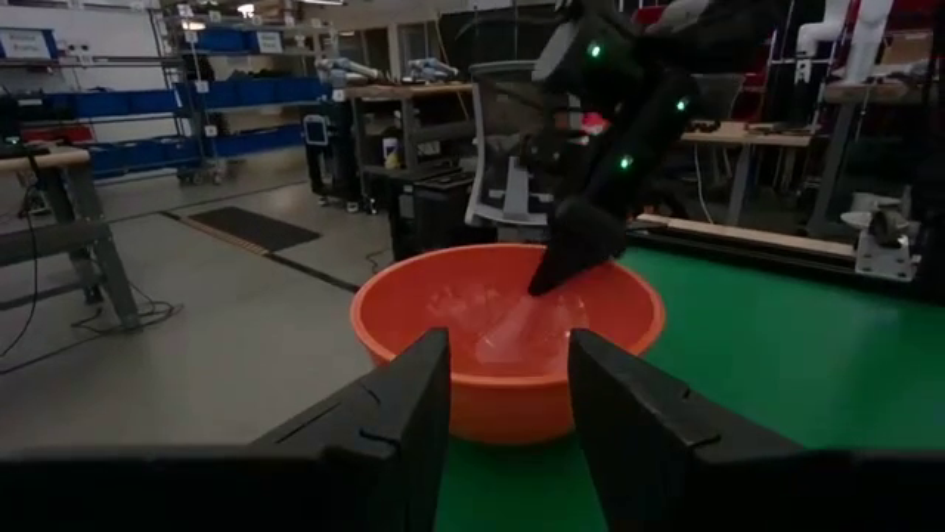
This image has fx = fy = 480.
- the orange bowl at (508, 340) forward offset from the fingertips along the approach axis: 10.8 inches.
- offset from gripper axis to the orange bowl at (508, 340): Right 0.7 inches and down 5.7 inches.
